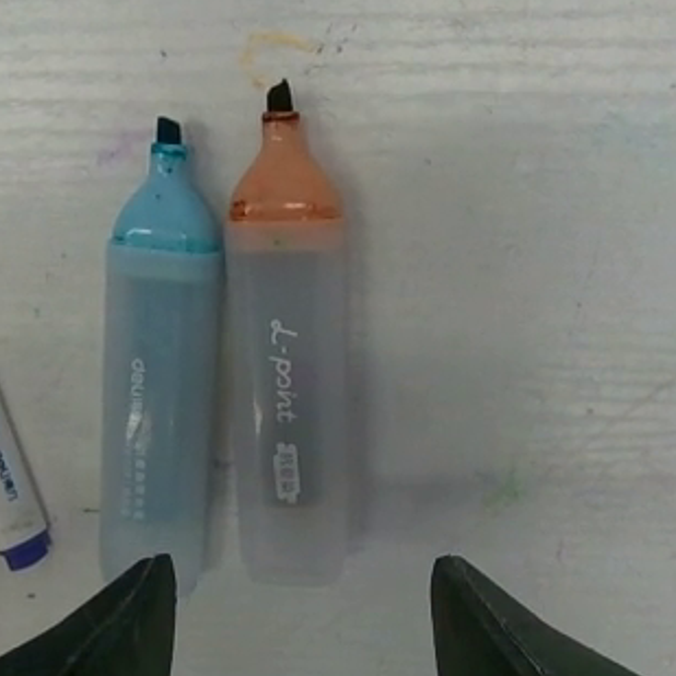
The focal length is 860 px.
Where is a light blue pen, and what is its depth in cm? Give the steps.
Pixel: (167, 239)
Edge pixels: (106, 352), (215, 357)
Size in pixels = sqrt((215 - 106)**2 + (357 - 352)**2) = 109 px
Real size ~ 2.3 cm
Depth = focal length * real size / size in pixels = 860 * 2.3 / 109 = 18.1 cm
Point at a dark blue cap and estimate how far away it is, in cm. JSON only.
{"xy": [25, 554], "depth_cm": 19.9}
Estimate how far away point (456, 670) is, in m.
0.125
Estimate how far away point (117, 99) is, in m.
0.175
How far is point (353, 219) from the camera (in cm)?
17.5
